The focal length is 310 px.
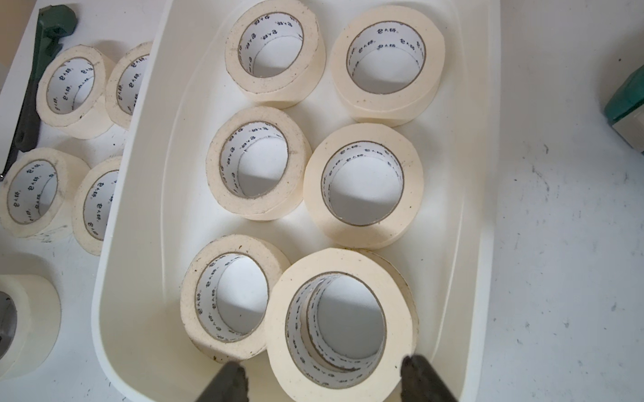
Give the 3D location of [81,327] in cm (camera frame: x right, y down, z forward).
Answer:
(-29.6, 14.6, 36.6)

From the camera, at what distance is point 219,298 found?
0.342 metres

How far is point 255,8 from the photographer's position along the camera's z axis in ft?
1.227

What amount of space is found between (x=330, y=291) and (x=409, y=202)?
119mm

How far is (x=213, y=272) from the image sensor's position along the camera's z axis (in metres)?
0.330

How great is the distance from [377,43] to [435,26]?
0.209ft

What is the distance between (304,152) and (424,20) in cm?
17.9

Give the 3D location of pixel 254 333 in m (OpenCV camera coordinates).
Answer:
(-0.064, 0.118, 0.287)

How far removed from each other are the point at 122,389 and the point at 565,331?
386 millimetres

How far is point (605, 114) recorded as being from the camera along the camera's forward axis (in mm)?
299

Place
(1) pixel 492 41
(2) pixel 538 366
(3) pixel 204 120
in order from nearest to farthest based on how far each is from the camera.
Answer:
(1) pixel 492 41 → (2) pixel 538 366 → (3) pixel 204 120

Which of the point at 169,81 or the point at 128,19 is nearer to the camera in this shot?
the point at 169,81

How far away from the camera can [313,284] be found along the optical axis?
10.70 inches

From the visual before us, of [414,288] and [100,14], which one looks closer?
[414,288]

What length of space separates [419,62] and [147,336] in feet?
1.286

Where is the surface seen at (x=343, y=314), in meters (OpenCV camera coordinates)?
(0.022, 0.109, 0.313)

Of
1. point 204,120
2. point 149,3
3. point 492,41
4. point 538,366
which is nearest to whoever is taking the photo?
point 492,41

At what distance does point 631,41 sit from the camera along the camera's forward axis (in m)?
0.315

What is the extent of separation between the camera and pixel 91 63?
1.381 feet

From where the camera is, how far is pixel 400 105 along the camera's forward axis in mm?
309

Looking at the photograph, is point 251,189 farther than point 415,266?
Yes

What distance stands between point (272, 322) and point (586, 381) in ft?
0.888

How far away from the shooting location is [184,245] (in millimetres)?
361
